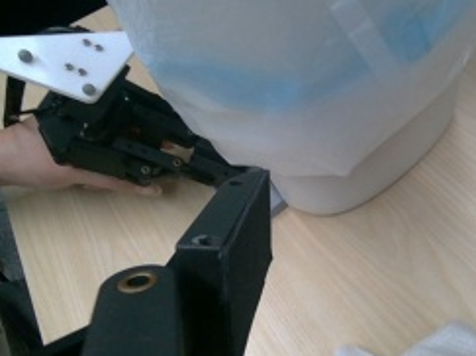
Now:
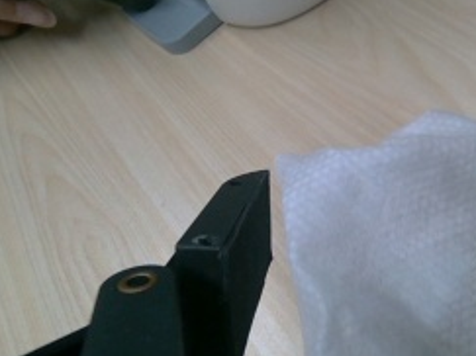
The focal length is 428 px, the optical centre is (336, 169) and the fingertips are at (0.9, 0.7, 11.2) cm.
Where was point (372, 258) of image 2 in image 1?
out of view
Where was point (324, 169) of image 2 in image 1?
out of view
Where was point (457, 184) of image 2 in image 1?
out of view
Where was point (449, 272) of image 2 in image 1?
out of view
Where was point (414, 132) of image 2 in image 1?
[438, 343]
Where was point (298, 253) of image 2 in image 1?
out of view
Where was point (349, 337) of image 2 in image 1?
out of view
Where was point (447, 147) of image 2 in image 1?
out of view
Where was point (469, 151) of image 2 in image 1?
out of view
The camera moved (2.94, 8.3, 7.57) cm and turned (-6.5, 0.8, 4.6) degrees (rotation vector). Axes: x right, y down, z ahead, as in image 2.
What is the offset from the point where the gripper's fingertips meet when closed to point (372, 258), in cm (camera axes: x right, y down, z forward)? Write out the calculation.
Same point in image 1: out of view, so can't triangulate
Depth by eye ≈ 16.0 cm
Right of the camera = (x − centre x) × depth ÷ focal length = (372 − 336) × 16.0 ÷ 428 = 1.3 cm
Down from the camera = (y − centre y) × depth ÷ focal length = (258 − 169) × 16.0 ÷ 428 = 3.3 cm
Offset = (right, down, depth) − fingertips = (1.3, 3.3, 16.0) − (0.9, 0.7, 11.2) = (0.4, 2.6, 4.8) cm
Between the fingers? no
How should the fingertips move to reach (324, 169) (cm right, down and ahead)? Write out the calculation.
Same point in image 1: out of view, so can't triangulate
Depth by eye ≈ 16.3 cm
Right of the camera = (x − centre x) × depth ÷ focal length = (324 − 336) × 16.3 ÷ 428 = -0.5 cm
Down from the camera = (y − centre y) × depth ÷ focal length = (169 − 169) × 16.3 ÷ 428 = 0.0 cm
Offset = (right, down, depth) − fingertips = (-0.5, 0.0, 16.3) − (0.9, 0.7, 11.2) = (-1.4, -0.7, 5.1) cm
Between the fingers? no
